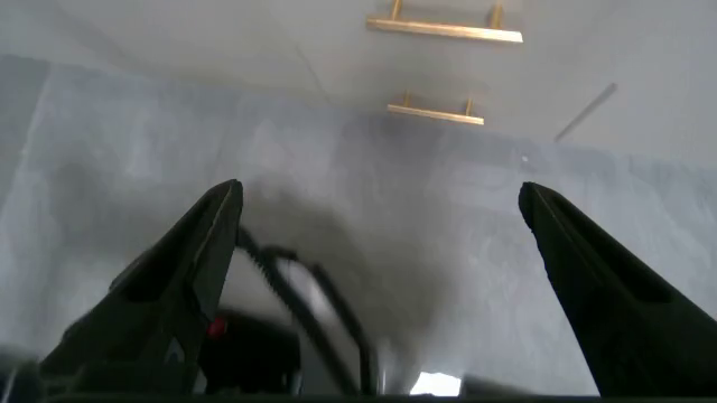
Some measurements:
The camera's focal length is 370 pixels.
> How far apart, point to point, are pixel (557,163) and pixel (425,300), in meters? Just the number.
0.366
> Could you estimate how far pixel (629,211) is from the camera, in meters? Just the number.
0.663
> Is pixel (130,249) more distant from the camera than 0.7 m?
yes
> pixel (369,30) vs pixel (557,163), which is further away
pixel (557,163)
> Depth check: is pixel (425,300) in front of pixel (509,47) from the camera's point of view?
no
